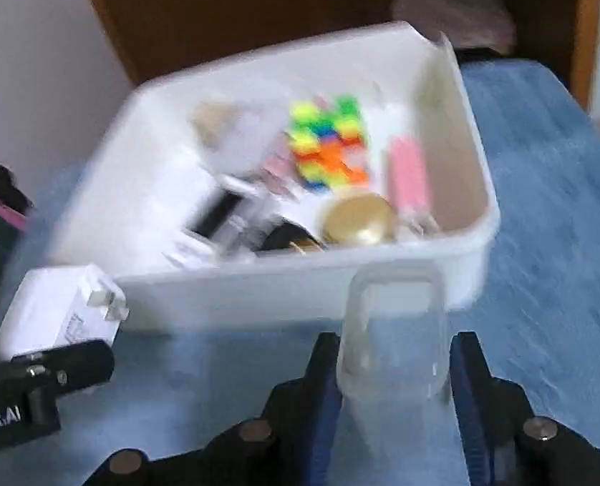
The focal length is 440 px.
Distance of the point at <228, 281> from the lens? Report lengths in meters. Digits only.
0.255
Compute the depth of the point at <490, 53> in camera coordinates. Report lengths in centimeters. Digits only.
88.7
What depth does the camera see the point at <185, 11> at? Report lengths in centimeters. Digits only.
124.6
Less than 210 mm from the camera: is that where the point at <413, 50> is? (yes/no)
no
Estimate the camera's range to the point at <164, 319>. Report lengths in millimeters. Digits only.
314
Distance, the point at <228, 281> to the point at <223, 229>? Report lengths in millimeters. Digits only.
100
